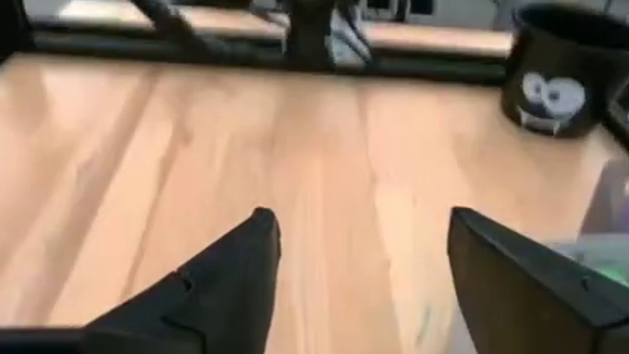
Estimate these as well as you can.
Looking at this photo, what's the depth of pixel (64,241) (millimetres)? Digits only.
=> 375
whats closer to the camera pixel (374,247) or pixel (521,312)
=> pixel (521,312)
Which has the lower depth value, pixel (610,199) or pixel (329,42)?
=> pixel (610,199)
